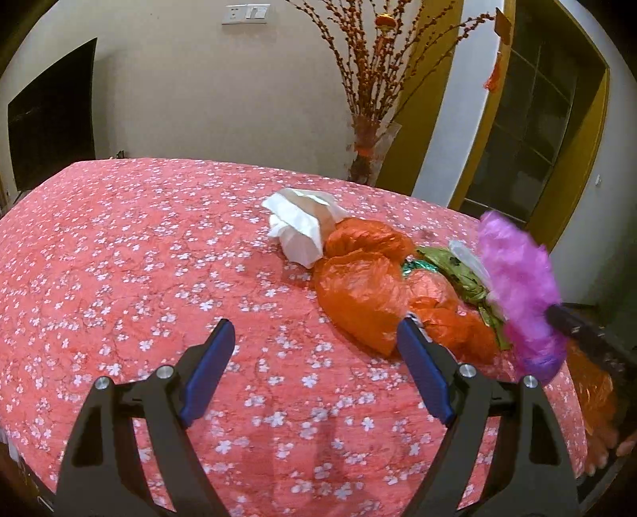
(1) quick check: point (192, 267) or point (385, 168) closer to cam?
[A] point (192, 267) [B] point (385, 168)
Solution: A
(2) What's the depth of point (446, 160) in this frame?
[A] 33.8 in [B] 16.0 in
Solution: A
(3) Which object, point (337, 292) or point (131, 385), has more distance to the camera?
[A] point (337, 292) [B] point (131, 385)
Solution: A
(4) Find the distance between point (354, 54) and the camera.
[A] 24.6 in [B] 14.6 in [C] 8.7 in [D] 5.2 in
Solution: B
(5) How far does point (165, 171) lie from the point of view of this shot?
[A] 10.3 in [B] 24.6 in [C] 6.7 in [D] 15.9 in
Solution: D
